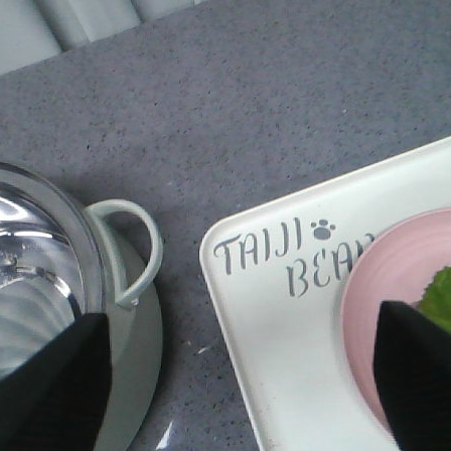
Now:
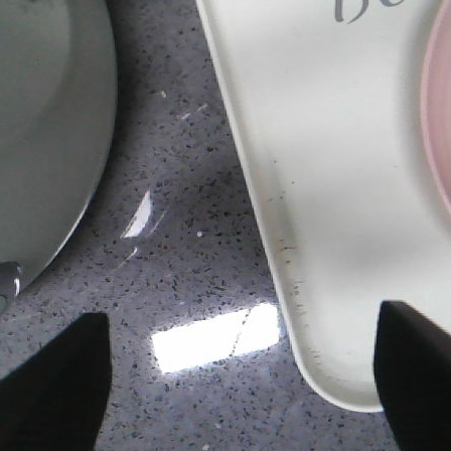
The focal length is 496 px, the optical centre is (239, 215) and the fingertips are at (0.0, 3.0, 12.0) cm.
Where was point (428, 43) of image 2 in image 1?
[341, 301]
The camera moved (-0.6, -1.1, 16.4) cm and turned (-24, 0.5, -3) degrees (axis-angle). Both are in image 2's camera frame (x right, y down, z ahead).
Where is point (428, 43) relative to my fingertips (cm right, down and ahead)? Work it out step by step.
In image 1: (341, 301)
Lens distortion: small
Corrected for the turn = (341, 301) rotated by (24, -0.5, 3) degrees = (339, 95)
Shift in x = 339 - 428 = -89 px
Pixels from centre = 339 - 239 = 100 px
Depth = (focal length * move right - pixels from centre * move ahead) / shift = (496 * (-0.6) - 100 * 16.4) / (-89) = (-297.6 - 1640) / (-89) = -1937.6 / (-89) = 21.8 cm
Right of the camera = (x - centre x) * depth / focal length = (428 - 239) * 21.8 / 496 = 8.3 cm
Down from the camera = (y - centre y) * depth / focal length = (43 - 215) * 21.8 / 496 = -7.6 cm
Offset = (right, down, depth) - fingertips = (8.3, -7.6, 21.8) - (0.0, 3.0, 12.0) = (8.3, -10.6, 9.8) cm
If I closed now, would that point be between the fingertips? no
